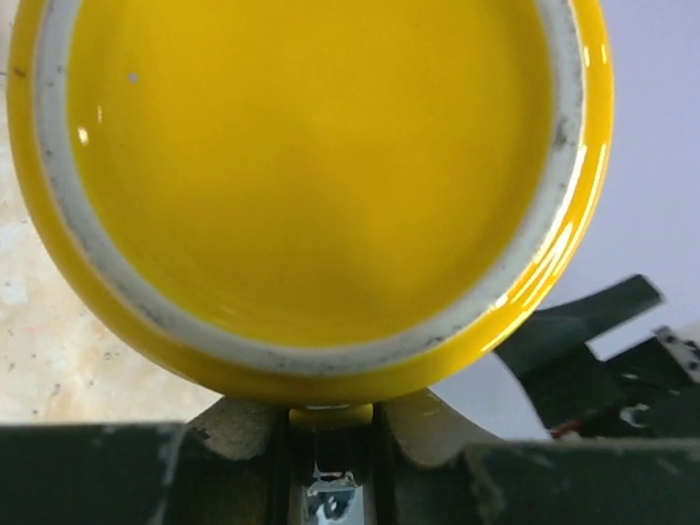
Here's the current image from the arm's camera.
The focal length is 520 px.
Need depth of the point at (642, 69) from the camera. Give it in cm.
62.5 centimeters or so.
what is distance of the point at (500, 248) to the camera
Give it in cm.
I'd say 7.8 centimeters.
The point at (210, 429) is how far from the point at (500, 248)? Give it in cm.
Best guess: 5.1 centimeters.
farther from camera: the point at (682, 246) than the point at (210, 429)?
yes
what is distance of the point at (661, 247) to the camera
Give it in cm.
67.2 centimeters, roughly.
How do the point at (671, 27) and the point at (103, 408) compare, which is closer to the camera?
Should be the point at (103, 408).
